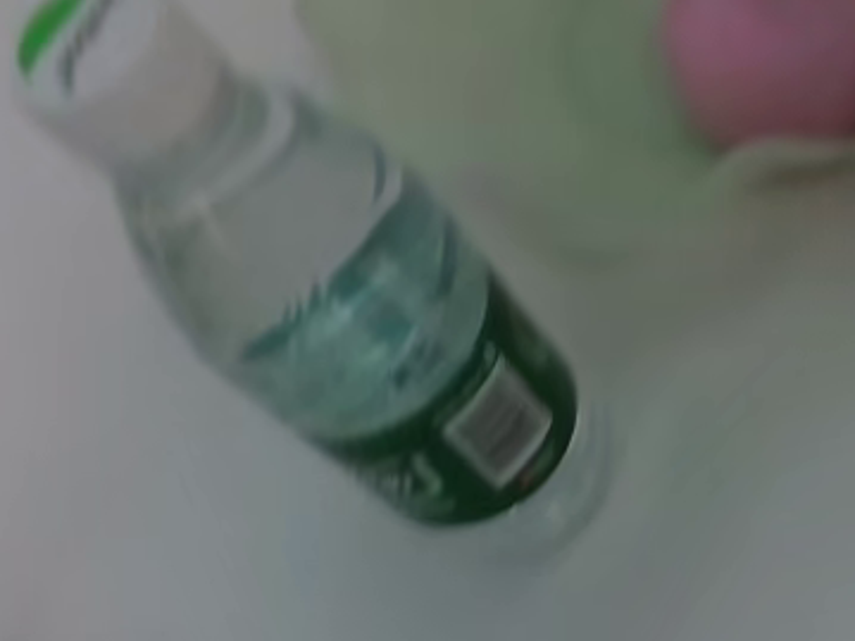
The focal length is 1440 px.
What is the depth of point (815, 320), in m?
0.377
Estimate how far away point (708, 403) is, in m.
0.377
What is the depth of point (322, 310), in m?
0.280
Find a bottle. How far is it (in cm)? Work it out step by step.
Location: (310, 268)
Opposite edges: (219, 368), (398, 167)
Span in the image = √((398 − 219)² + (368 − 167)²) = 269 px
Actual span ≈ 5.4 cm
Distance = focal length × actual span / span in the image = 1440 × 5.4 / 269 = 28.9 cm
